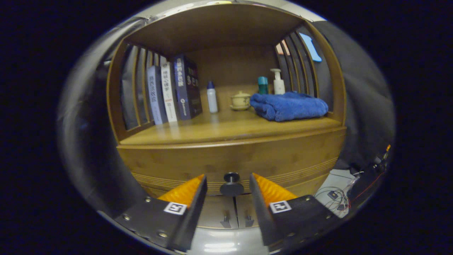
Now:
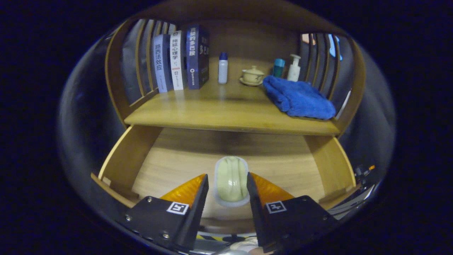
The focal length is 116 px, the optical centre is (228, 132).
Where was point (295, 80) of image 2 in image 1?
[281, 93]
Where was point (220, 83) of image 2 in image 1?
[212, 112]
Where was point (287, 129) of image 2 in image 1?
[277, 131]
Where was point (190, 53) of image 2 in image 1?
[179, 83]
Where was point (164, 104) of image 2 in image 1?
[158, 130]
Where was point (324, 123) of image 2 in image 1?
[321, 120]
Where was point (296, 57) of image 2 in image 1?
[276, 71]
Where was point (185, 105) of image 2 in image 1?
[178, 129]
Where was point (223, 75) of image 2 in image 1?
[212, 104]
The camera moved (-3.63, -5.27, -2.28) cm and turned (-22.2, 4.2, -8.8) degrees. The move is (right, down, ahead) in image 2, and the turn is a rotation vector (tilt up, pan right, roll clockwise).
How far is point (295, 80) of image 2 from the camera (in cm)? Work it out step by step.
Match in image 1: (281, 93)
Lens distortion: too large to triangulate
Depth by eye ≈ 35.2 cm
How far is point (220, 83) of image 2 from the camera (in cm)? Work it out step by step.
Match in image 1: (212, 112)
Lens distortion: too large to triangulate
Depth by eye ≈ 37.5 cm
